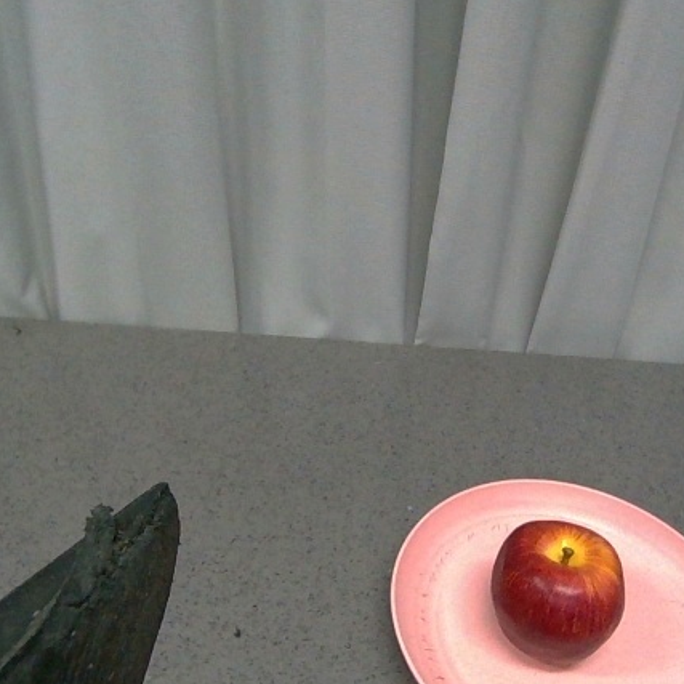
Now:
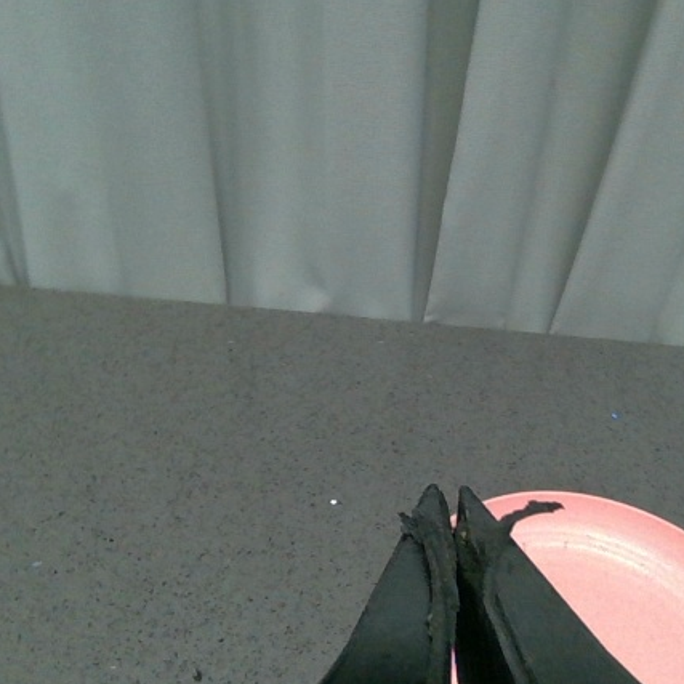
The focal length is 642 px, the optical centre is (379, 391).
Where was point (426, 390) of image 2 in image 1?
[419, 401]
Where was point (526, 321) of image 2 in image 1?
[504, 341]
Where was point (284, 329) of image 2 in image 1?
[291, 352]
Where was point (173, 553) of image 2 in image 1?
[209, 539]
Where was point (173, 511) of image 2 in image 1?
[206, 505]
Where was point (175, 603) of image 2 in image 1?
[214, 577]
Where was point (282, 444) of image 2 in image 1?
[296, 449]
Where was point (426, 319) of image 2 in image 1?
[417, 342]
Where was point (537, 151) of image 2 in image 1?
[508, 194]
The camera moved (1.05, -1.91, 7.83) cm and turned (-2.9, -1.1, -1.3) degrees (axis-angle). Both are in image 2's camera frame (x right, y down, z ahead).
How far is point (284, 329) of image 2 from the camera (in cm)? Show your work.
Same point in image 1: (291, 352)
Lens distortion: small
With the camera's turn undone = (291, 352) rotated by (2.9, 1.1, 1.3) degrees = (304, 318)
Parallax in x = 304 − 284 = 20 px
Pixels from centre = 304 − 379 = -75 px
Depth = (focal length × move right − pixels from centre × move ahead) ÷ parallax = (642 × 1.05 − (-75) × 7.83) ÷ 20 = (674.1 − (-587.25)) ÷ 20 = 1261.35 ÷ 20 = 63.1 cm
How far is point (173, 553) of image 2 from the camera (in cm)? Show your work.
Same point in image 1: (209, 539)
Lens distortion: small
With the camera's turn undone = (209, 539) rotated by (2.9, 1.1, 1.3) degrees = (221, 501)
Parallax in y = 501 − 553 = -52 px
Pixels from centre = 501 − 391 = 110 px
Depth = (focal length × move down − pixels from centre × move ahead) ÷ parallax = (642 × (-1.91) − 110 × 7.83) ÷ (-52) = (-1226.22 − 861.3) ÷ (-52) = -2087.52 ÷ (-52) = 40.1 cm
